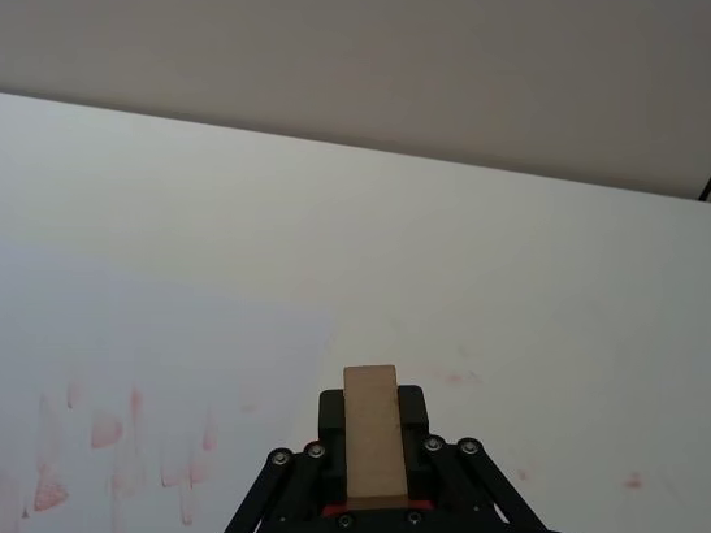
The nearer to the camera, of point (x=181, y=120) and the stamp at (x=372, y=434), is the stamp at (x=372, y=434).
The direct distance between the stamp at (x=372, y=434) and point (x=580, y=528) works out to 123 mm.
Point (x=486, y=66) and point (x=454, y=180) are 77 mm apart.
